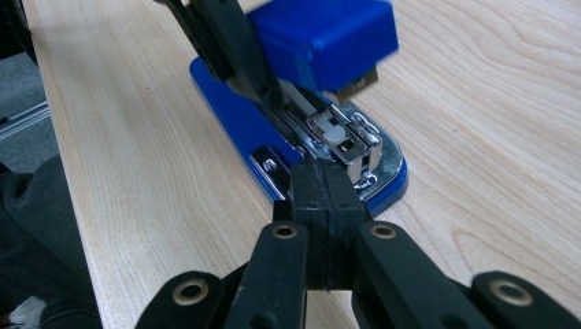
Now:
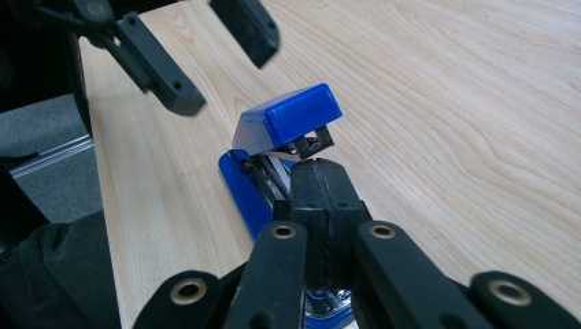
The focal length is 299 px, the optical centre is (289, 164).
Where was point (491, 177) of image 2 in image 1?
[517, 61]
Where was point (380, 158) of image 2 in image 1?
hidden
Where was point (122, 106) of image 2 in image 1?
[70, 22]
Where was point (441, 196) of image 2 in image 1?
[459, 86]
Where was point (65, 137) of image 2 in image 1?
[34, 100]
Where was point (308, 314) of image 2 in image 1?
hidden
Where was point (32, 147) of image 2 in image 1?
[1, 112]
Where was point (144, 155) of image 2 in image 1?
[100, 72]
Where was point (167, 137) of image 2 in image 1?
[127, 51]
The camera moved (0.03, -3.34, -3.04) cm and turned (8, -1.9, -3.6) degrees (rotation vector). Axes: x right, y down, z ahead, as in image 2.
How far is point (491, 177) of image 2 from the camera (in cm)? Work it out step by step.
In image 1: (517, 61)
Lens distortion: small
Without the rotation = (517, 61) rotated by (-8, 1.9, 3.6) degrees = (530, 118)
Parallax in y = 118 - 177 = -59 px
Pixels from centre = 118 - 164 = -46 px
Depth = (focal length * move down - pixels from centre * move ahead) / parallax = (299 * (-3.34) - (-46) * (-3.04)) / (-59) = (-998.66 - 139.84) / (-59) = -1138.5 / (-59) = 19.3 cm
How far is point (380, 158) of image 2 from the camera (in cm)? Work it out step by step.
In image 1: hidden, so can't triangulate
Depth: about 21.2 cm
